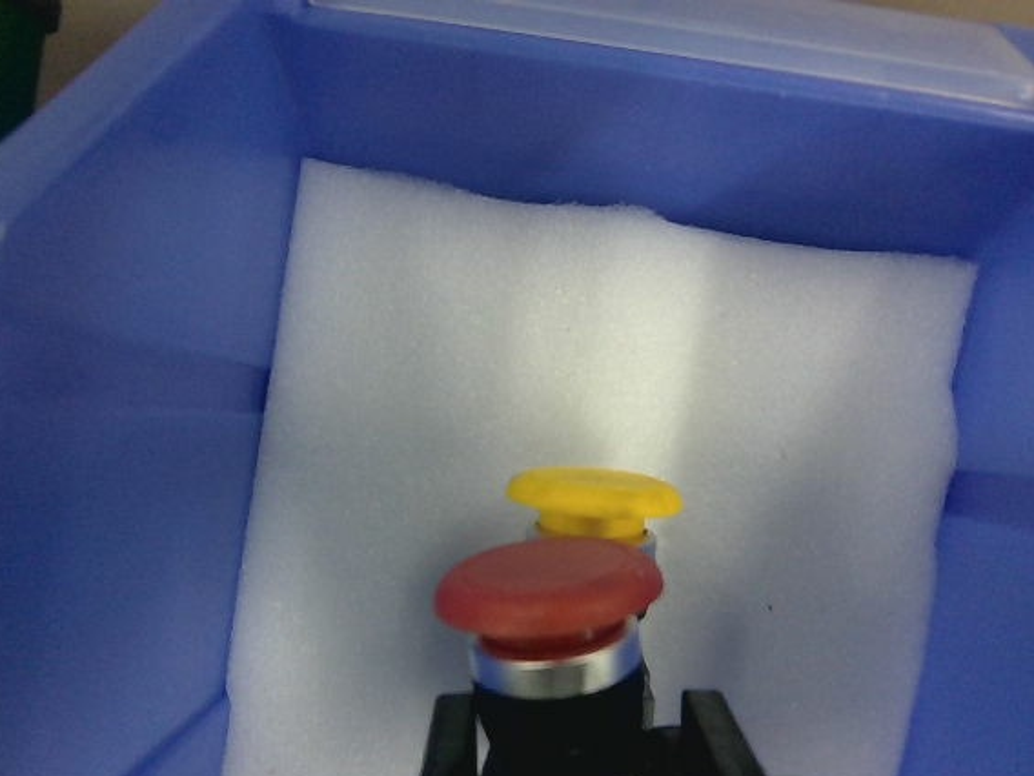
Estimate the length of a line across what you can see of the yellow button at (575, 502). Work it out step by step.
True size ~ 3.6 cm
Edge pixels: (506, 493), (673, 515)
Size in the image = sqrt((673 - 506)**2 + (515 - 493)**2) = 168 px
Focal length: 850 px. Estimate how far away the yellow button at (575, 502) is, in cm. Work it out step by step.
Depth = focal length * true size / size in the image = 850 * 3.6 / 168 = 18.2 cm
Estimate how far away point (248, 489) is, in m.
0.21
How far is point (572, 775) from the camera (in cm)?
14.2
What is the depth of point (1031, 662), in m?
0.18
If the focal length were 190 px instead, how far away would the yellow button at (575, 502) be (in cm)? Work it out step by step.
Depth = focal length * true size / size in the image = 190 * 3.6 / 168 = 4.1 cm
